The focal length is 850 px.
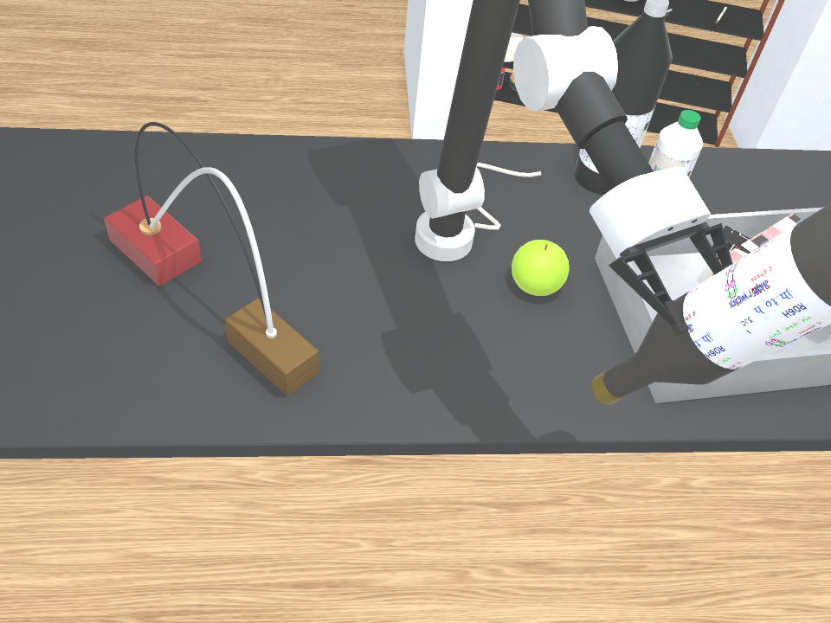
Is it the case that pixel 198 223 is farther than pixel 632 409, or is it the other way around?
pixel 198 223

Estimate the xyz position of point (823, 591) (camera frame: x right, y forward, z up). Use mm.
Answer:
(915, 1907, -628)

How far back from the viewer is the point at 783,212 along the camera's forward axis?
4.097ft

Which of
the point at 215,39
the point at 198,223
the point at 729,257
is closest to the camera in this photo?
the point at 729,257

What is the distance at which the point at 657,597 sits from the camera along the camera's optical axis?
1.866 m

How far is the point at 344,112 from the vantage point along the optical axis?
287.4 centimetres

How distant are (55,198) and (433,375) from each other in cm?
62.2

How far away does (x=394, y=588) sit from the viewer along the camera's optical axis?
182.9 cm

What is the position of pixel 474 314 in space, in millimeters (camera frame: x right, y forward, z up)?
(82, 1171, -4)

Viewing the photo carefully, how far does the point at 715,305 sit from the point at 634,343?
0.485 metres

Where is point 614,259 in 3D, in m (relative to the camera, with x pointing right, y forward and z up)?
(0.279, 1.192, 0.073)

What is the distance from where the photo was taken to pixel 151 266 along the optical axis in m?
1.136

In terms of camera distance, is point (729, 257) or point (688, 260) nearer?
point (729, 257)

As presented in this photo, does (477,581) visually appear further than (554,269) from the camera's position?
Yes

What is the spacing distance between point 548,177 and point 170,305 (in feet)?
2.054

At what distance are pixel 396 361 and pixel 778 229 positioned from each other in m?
0.571

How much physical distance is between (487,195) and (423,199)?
17.8 centimetres

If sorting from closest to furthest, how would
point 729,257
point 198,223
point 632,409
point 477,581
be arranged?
1. point 729,257
2. point 632,409
3. point 198,223
4. point 477,581

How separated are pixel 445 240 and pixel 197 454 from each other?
1.478 ft

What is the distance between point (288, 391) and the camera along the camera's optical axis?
1.052m

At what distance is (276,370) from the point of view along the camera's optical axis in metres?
1.036

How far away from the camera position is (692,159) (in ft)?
4.246

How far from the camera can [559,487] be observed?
79.56 inches
